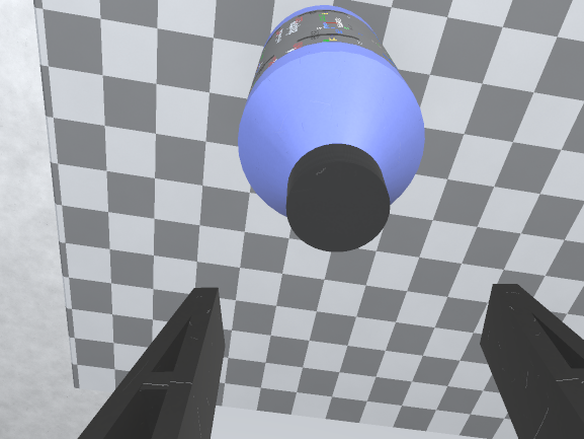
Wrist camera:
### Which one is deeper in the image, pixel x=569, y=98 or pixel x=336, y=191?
pixel x=569, y=98

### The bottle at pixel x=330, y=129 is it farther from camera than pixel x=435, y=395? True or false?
False.

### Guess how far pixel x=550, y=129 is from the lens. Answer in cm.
28.5

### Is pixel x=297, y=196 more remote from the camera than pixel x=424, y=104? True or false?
False.

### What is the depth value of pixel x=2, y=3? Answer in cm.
111.4

